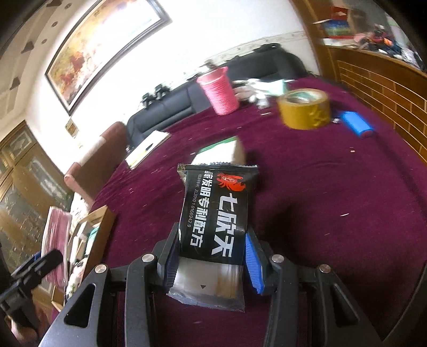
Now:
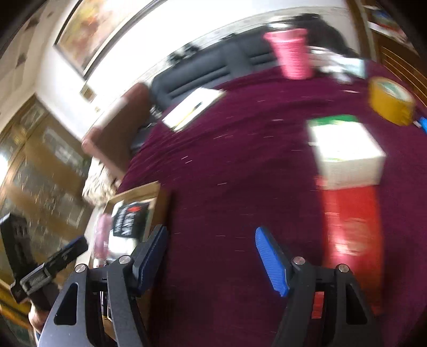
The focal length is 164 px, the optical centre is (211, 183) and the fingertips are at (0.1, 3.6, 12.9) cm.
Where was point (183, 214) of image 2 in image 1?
[119, 228]
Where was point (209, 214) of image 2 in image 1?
[132, 227]
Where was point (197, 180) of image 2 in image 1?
[132, 204]
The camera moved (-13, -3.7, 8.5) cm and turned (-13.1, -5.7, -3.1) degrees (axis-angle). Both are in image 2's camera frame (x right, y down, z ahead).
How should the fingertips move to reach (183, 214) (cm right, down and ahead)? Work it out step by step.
Same point in image 1: (119, 228)
Lens distortion: too large to triangulate
Depth ≈ 26.8 cm
Right of the camera = (x − centre x) × depth / focal length = (183 − 211) × 26.8 / 164 = -4.6 cm
Down from the camera = (y − centre y) × depth / focal length = (214 − 183) × 26.8 / 164 = 5.1 cm
From the fingertips = (right, down, depth) − fingertips = (-4.6, 5.1, 26.8) − (0.1, 3.6, 12.9) = (-4.7, 1.5, 13.9) cm
Between the fingers? no
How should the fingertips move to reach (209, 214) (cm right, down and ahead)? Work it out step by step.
Same point in image 1: (132, 227)
Lens distortion: too large to triangulate
Depth ≈ 24.2 cm
Right of the camera = (x − centre x) × depth / focal length = (209 − 211) × 24.2 / 164 = -0.3 cm
Down from the camera = (y − centre y) × depth / focal length = (214 − 183) × 24.2 / 164 = 4.6 cm
From the fingertips = (right, down, depth) − fingertips = (-0.3, 4.6, 24.2) − (0.1, 3.6, 12.9) = (-0.4, 1.0, 11.3) cm
Between the fingers? no
